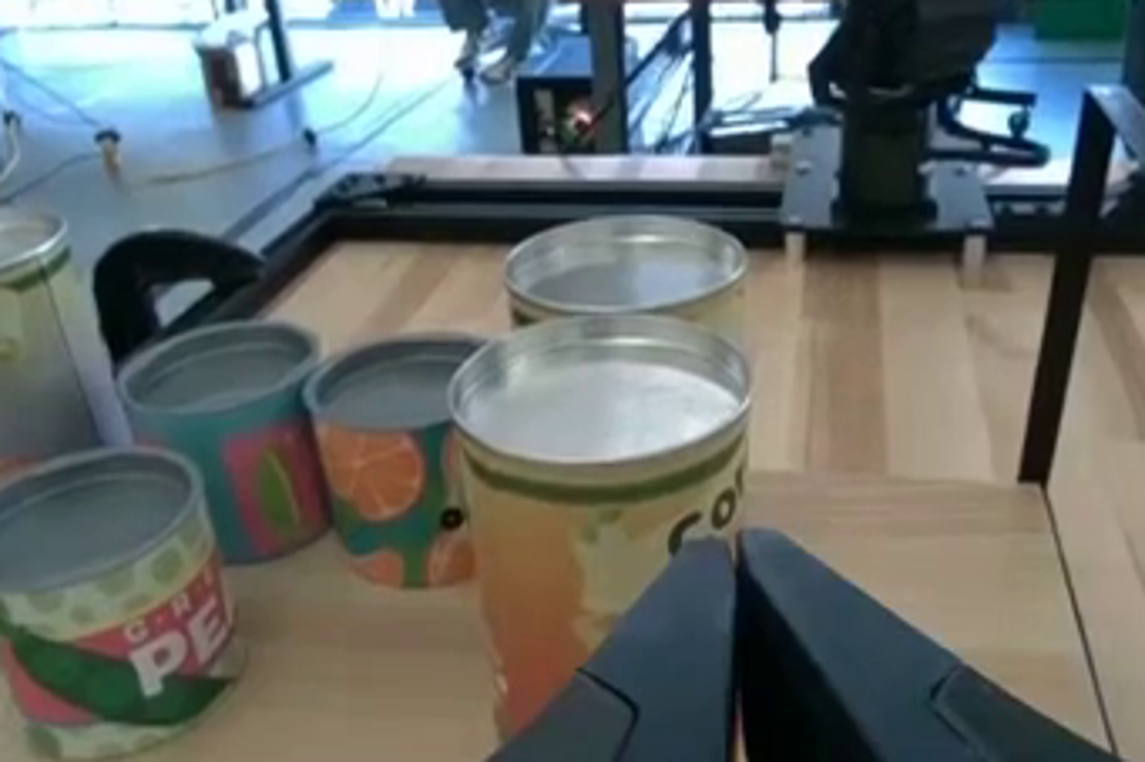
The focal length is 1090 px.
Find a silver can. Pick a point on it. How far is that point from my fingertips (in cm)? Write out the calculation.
Where the fingertips would meet: pixel (726, 580), depth ≈ 11.0 cm
Silver can: pixel (619, 263), depth ≈ 30.6 cm
Forward = object depth − fingertip depth = 30.6 − 11.0 = 19.6 cm
Right of the fingertips ≈ -1.2 cm
Down from the fingertips ≈ -5.5 cm
Total distance = √(forward² + right² + down²) = √(19.6² + (-1.2)² + (-5.5)²) = 20.4 cm
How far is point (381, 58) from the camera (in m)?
4.549
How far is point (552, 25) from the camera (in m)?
3.662
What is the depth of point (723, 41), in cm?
314.4
